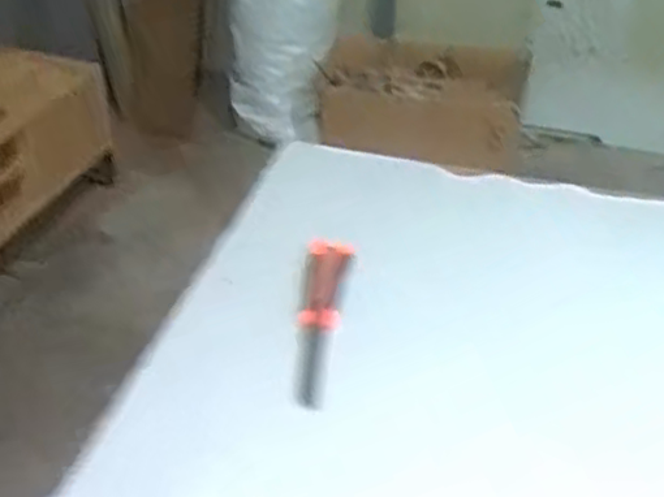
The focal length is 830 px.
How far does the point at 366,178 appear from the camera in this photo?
3.267 feet

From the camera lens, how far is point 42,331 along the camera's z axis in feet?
6.51

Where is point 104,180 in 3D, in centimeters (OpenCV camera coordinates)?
(-70.1, -21.1, 252.8)

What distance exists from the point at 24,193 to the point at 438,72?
123.9 cm

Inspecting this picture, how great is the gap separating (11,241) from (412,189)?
3.967ft

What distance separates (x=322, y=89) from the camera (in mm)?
2545

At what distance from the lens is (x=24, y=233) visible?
1885 millimetres

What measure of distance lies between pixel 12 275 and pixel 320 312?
1.70 metres

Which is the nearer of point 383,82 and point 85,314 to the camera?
point 85,314

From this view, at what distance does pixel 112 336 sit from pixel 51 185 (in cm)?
51.7

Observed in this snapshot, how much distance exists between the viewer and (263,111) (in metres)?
2.76

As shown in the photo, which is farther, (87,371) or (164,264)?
(164,264)

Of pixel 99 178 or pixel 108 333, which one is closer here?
pixel 108 333

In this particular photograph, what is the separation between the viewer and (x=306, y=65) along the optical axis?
2.39 metres

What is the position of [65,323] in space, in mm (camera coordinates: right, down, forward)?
(-650, 183, 2004)

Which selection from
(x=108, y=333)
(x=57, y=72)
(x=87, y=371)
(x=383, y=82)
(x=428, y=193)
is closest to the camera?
(x=428, y=193)

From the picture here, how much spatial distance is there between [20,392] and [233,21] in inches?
49.74

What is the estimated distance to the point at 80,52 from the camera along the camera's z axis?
6.952 feet

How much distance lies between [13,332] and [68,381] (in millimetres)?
186

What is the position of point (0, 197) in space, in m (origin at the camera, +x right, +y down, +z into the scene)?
(-0.696, -0.108, 1.711)

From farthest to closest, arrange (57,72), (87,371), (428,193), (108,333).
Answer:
(57,72) → (108,333) → (87,371) → (428,193)

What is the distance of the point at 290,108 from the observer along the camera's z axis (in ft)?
8.74

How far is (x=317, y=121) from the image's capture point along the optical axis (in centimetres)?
263.9
